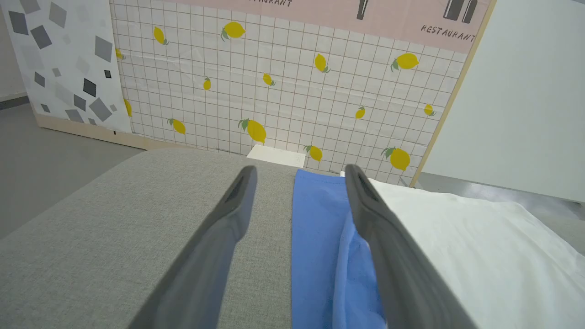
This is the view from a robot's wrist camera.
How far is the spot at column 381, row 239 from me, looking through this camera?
7.3 cm
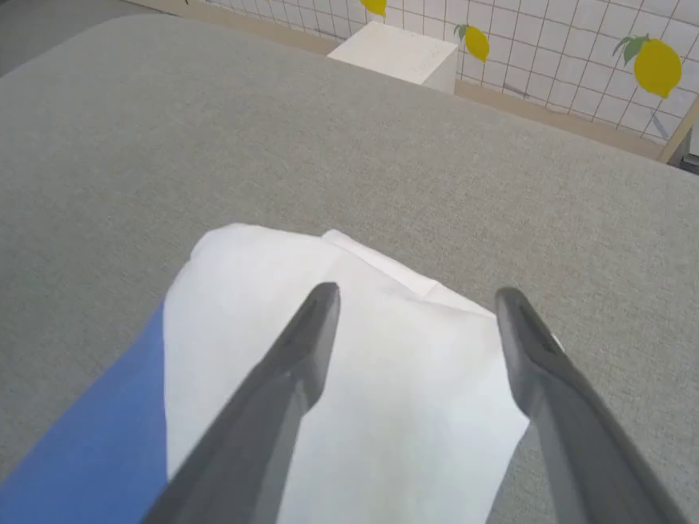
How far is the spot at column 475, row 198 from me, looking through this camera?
26.4 cm
